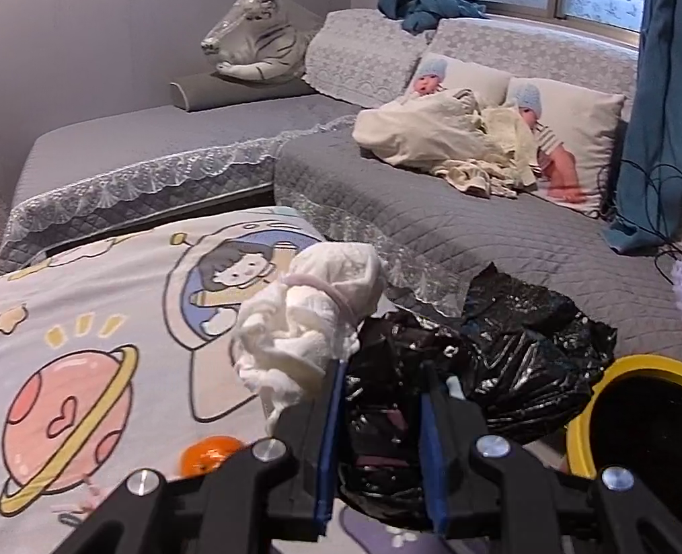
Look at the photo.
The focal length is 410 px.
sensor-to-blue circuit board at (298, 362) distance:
blue circuit board not found
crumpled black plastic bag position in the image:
(484, 364)
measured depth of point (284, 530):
6.5 cm
